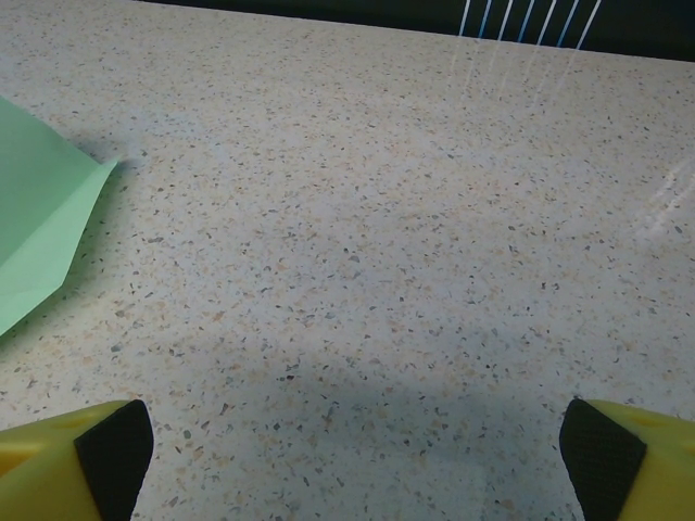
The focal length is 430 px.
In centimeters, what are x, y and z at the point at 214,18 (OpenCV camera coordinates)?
(-12.1, -22.2, 38.0)

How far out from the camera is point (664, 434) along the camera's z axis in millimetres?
72

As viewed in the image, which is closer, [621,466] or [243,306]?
[621,466]

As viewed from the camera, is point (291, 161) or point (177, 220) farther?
point (291, 161)

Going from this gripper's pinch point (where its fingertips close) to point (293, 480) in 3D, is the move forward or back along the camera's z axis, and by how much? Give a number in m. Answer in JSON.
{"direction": "forward", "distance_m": 0.057}

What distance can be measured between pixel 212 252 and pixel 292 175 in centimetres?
7.1

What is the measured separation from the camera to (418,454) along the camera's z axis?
0.158 meters

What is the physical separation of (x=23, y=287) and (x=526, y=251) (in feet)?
0.807

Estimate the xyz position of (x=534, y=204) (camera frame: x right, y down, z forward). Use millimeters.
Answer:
(109, -35, 248)

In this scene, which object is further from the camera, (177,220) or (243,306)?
(177,220)

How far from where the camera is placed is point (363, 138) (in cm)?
27.9

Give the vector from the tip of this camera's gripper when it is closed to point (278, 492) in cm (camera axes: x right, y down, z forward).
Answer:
(-2.6, 4.5, 5.5)

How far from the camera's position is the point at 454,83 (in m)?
0.331

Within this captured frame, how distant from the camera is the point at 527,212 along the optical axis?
0.800 ft

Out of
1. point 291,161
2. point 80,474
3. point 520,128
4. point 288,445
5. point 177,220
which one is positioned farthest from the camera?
point 520,128

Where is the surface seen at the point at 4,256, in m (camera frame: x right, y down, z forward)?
(-0.166, -0.004, 0.202)

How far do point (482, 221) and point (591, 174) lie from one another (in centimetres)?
9.3

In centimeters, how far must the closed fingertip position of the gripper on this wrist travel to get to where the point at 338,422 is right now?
7.6

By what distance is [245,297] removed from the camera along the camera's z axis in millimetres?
197

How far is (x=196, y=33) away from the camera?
360 mm

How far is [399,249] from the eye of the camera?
221 millimetres

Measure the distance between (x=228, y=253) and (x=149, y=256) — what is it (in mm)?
38

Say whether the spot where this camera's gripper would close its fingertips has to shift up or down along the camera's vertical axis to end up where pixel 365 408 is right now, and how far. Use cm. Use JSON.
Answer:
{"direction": "down", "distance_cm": 2.2}

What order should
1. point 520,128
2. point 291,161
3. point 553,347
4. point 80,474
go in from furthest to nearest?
point 520,128 > point 291,161 > point 553,347 > point 80,474

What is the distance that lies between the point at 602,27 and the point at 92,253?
0.444 m

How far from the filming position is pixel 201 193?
23.8 cm

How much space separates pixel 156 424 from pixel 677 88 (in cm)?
44.1
